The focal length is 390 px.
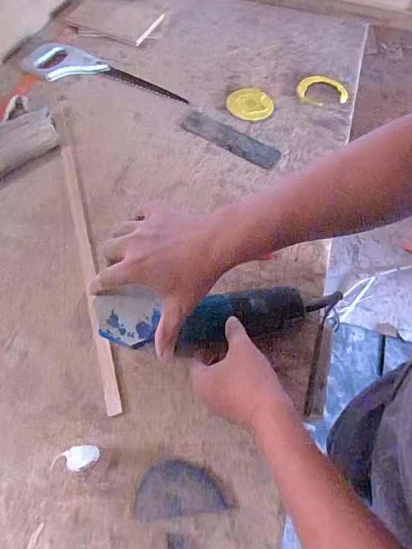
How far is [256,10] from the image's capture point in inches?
35.82

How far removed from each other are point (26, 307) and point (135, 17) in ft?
2.432

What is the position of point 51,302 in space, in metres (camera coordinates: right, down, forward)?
(-0.225, 0.038, 0.573)

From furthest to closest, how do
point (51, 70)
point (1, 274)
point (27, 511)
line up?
point (51, 70), point (1, 274), point (27, 511)

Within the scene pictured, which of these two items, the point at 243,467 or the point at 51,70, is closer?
the point at 243,467

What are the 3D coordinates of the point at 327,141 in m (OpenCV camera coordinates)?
(0.234, -0.260, 0.742)

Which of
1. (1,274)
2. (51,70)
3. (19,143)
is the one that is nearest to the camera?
(1,274)

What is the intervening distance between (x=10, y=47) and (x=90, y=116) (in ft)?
0.931

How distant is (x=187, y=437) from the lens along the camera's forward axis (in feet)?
1.655

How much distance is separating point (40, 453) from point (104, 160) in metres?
0.458

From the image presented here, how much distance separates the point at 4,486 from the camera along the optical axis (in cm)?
47.0

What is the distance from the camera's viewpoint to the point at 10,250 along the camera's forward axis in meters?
0.606

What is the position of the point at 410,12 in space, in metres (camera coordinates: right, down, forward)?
(0.494, -0.633, 0.895)

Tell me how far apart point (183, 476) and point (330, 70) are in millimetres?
834

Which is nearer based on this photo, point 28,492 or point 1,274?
point 28,492

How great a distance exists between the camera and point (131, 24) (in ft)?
2.861

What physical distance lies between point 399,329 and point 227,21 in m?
1.153

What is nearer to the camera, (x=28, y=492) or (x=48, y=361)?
(x=28, y=492)

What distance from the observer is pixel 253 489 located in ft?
1.595

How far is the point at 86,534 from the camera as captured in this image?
45.8cm

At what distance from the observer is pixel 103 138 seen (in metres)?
0.705

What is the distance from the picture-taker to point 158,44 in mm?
850

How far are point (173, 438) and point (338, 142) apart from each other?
59.0 cm
